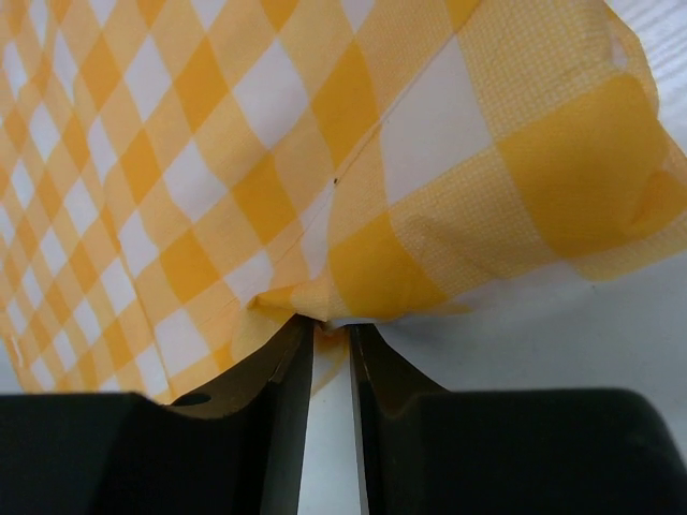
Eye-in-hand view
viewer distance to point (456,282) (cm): 12
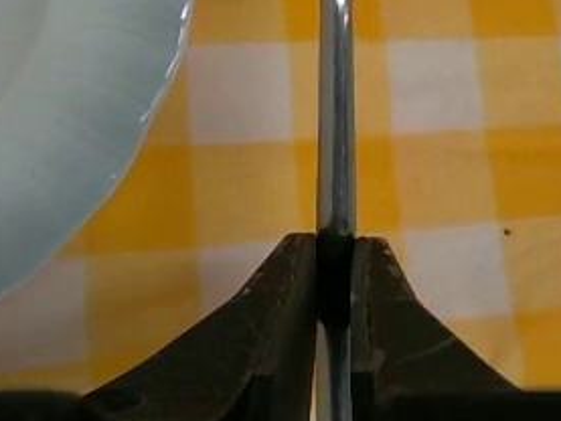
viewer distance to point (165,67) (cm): 17
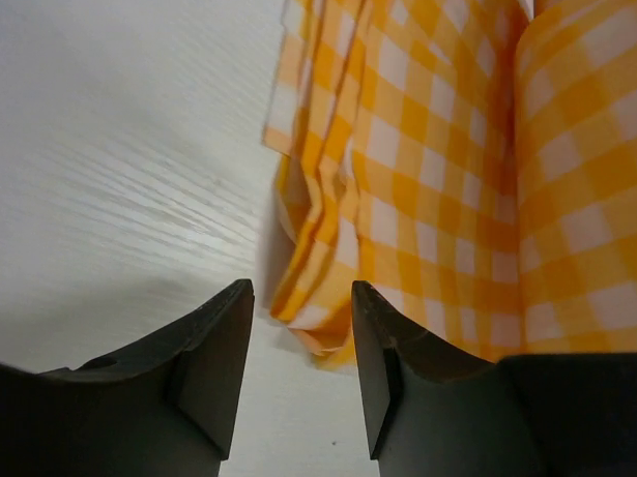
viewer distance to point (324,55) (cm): 21
